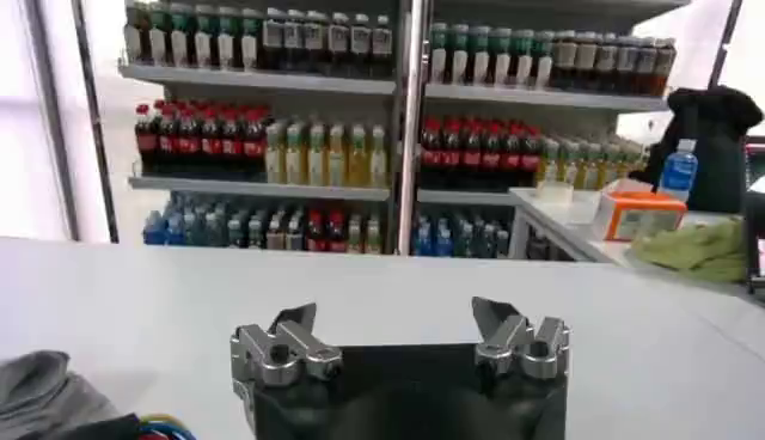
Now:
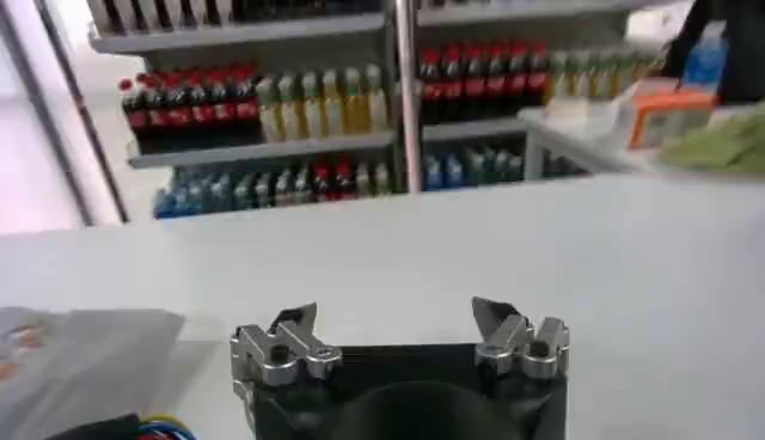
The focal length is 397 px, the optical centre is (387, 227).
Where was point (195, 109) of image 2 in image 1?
[204, 141]
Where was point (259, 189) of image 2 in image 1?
[253, 225]
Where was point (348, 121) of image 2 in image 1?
[348, 173]
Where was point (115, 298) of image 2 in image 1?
[95, 318]
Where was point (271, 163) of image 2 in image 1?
[268, 201]
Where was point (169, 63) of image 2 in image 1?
[187, 96]
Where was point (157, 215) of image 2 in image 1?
[147, 239]
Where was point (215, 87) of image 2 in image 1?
[227, 124]
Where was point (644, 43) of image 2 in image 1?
[629, 143]
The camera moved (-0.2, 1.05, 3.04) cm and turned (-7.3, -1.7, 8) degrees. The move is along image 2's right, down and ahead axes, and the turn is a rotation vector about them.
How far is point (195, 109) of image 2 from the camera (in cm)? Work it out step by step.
Match in image 1: (204, 141)
Lens distortion: small
Without the rotation = (204, 141) rotated by (7.3, 1.7, -8) degrees = (199, 114)
Shift in y = 114 - 109 = 5 px, too small to triangulate
Depth by eye: about 127.1 cm
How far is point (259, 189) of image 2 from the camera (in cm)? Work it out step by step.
Match in image 1: (253, 225)
Lens distortion: small
Without the rotation = (253, 225) rotated by (7.3, 1.7, -8) degrees = (263, 192)
Shift in x = 263 - 259 = 4 px, too small to triangulate
Depth by eye: about 139.4 cm
